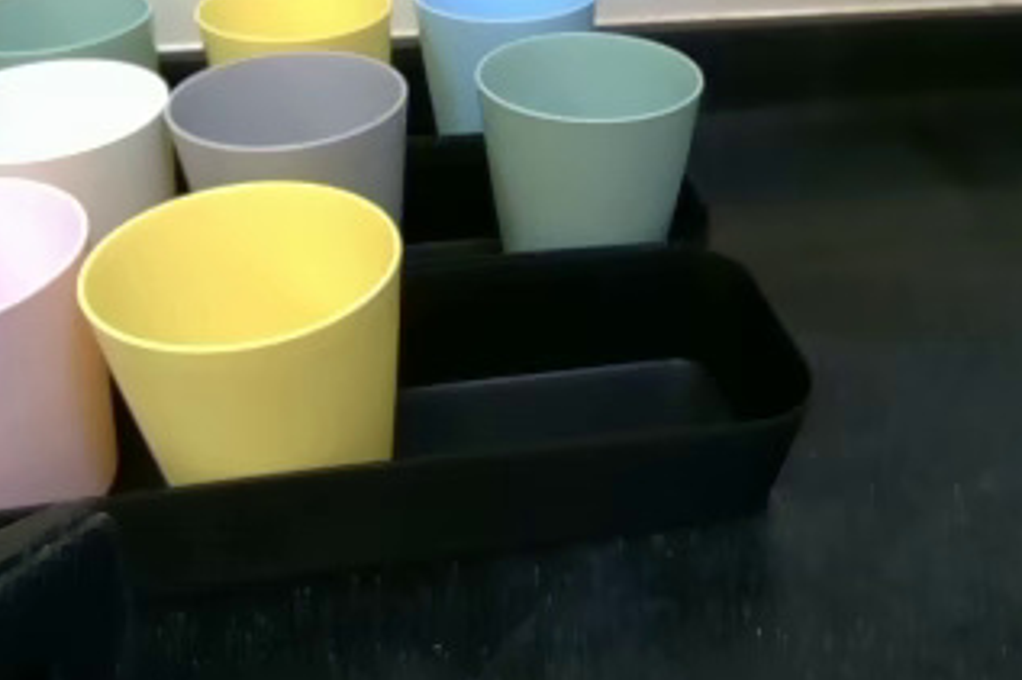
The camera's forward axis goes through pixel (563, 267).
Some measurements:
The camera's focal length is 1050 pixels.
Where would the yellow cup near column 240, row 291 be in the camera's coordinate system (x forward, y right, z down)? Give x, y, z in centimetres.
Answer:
29.4, -9.1, 0.7
